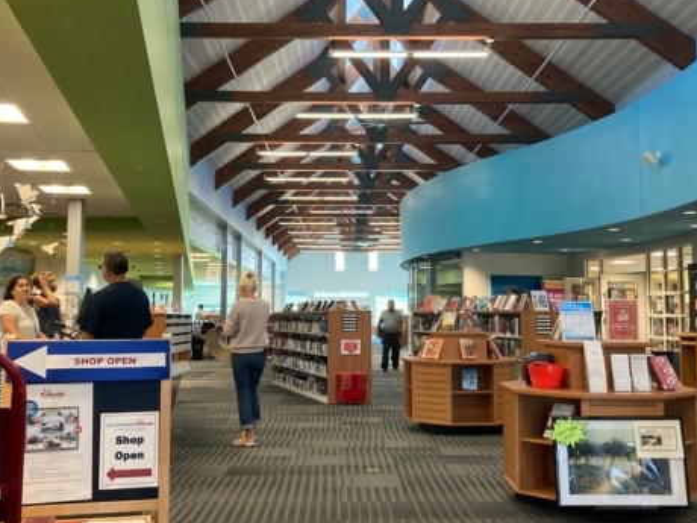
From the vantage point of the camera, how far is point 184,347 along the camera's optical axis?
52.5 feet

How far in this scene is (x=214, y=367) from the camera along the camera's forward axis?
17.0 m

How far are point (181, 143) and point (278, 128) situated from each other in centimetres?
920

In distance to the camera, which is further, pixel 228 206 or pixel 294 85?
pixel 228 206

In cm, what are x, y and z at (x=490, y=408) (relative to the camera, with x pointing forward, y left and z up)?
(776, -152, -158)

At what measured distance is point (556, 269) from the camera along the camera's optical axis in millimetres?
17709

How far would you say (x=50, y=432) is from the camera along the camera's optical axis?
2665 mm

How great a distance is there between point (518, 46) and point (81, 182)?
8.31 metres

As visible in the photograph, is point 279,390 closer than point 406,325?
Yes

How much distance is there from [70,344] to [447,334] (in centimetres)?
553

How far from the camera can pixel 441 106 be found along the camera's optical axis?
1833cm

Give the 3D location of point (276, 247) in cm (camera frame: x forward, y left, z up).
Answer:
(3738, 375, 71)

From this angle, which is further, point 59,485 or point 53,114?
point 53,114

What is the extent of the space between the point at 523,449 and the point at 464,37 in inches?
292

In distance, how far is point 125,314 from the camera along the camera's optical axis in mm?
4476

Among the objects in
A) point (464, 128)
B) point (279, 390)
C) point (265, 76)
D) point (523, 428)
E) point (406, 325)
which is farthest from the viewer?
point (406, 325)

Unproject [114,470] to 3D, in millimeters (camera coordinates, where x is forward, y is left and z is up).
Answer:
(2707, 881, -787)

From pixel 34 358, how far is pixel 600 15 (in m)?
10.5

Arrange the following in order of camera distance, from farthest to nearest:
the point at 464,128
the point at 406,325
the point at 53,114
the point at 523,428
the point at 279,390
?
the point at 406,325 > the point at 464,128 > the point at 279,390 > the point at 53,114 > the point at 523,428

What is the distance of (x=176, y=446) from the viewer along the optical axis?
681 cm

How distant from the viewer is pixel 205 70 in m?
13.2

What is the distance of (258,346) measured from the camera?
6535 mm

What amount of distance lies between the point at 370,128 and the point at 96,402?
15.0 metres
